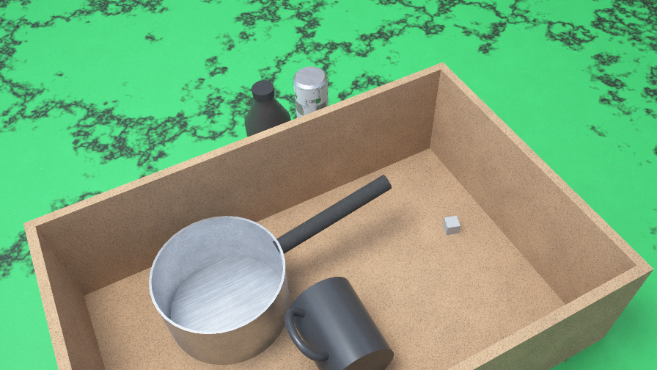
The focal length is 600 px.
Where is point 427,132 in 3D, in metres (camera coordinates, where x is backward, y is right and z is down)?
(-0.968, 0.159, -0.084)

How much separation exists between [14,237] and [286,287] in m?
0.451

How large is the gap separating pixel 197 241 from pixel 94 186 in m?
0.260

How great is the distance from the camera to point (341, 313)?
2.359ft

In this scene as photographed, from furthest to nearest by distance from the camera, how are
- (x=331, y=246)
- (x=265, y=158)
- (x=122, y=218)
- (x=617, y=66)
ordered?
1. (x=617, y=66)
2. (x=331, y=246)
3. (x=265, y=158)
4. (x=122, y=218)

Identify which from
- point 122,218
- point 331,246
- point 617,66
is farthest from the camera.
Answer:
point 617,66

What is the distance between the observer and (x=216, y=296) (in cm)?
83.4

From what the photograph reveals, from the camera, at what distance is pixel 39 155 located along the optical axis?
1025 millimetres

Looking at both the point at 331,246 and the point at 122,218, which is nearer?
the point at 122,218

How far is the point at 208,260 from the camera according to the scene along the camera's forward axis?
34.11 inches

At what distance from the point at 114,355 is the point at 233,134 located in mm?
416

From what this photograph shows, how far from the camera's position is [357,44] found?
118.7 cm

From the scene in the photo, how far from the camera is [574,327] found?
0.668 meters

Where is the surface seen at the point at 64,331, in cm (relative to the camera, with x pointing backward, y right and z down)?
(-63.9, -28.0, 15.5)

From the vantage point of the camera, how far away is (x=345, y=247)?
884 millimetres

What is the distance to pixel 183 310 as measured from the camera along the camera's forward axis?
82.3 centimetres

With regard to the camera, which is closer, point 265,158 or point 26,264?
point 265,158

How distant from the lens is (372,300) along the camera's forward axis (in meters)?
0.827

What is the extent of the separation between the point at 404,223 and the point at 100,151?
1.730ft

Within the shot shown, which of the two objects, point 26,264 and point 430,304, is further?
point 26,264

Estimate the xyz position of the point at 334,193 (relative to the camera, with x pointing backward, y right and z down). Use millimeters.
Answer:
(-948, 10, 13)

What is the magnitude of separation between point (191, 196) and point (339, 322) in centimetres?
26.4

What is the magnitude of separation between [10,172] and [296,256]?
514 millimetres
